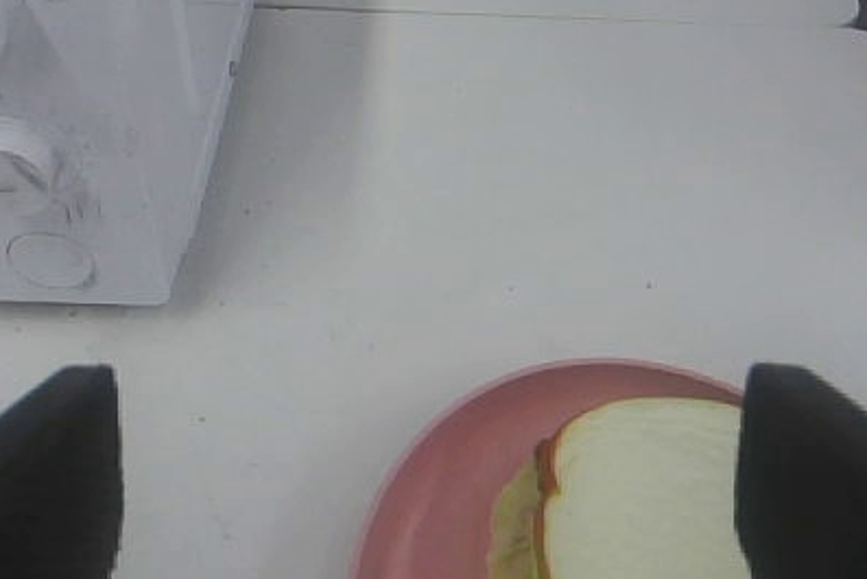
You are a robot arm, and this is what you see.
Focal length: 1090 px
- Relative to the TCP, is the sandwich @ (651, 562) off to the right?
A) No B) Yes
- B) Yes
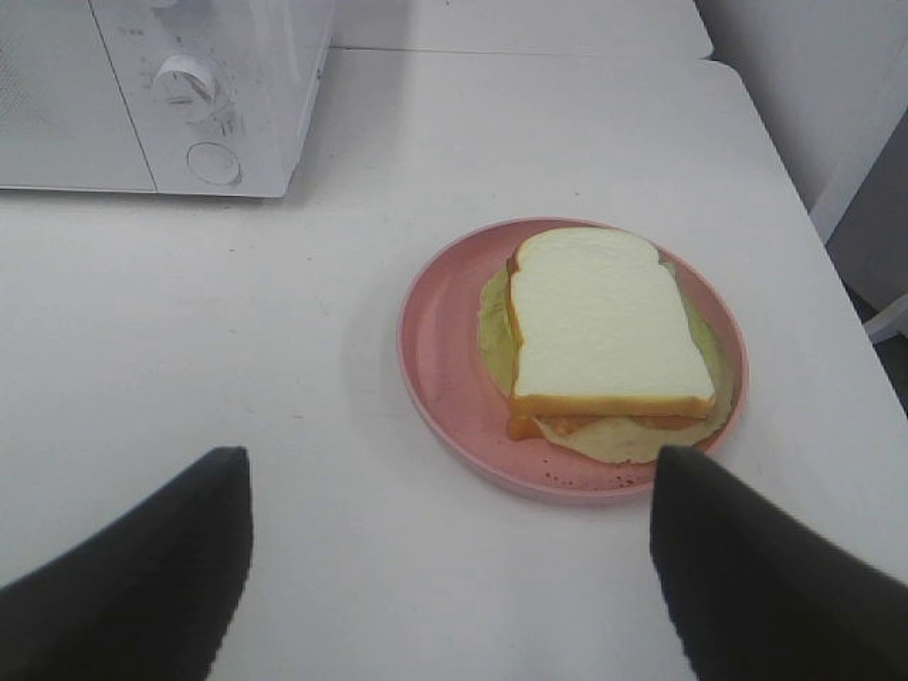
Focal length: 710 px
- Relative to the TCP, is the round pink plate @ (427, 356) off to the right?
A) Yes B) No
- B) No
